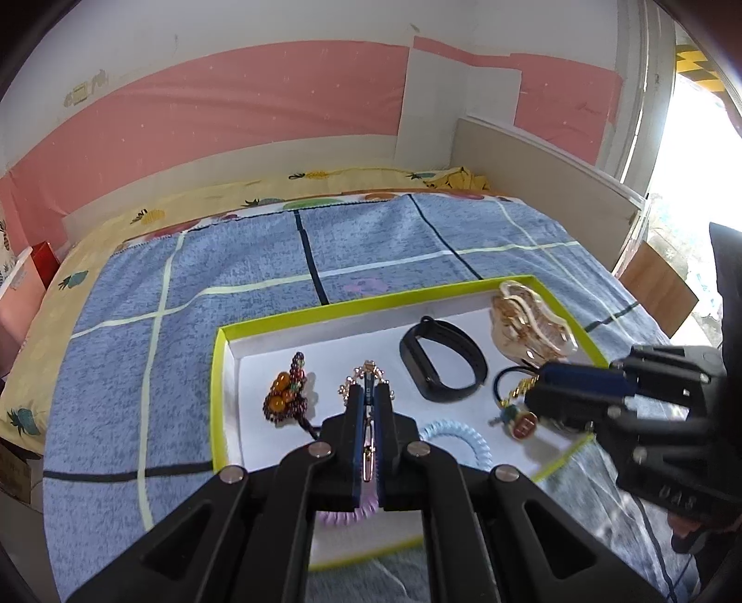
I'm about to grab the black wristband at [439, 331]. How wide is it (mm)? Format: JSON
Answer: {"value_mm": 62}
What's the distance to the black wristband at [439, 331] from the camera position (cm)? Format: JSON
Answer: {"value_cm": 20.8}
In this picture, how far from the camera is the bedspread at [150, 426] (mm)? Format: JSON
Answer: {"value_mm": 144}
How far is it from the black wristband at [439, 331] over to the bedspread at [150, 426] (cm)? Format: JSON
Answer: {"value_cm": 22.2}
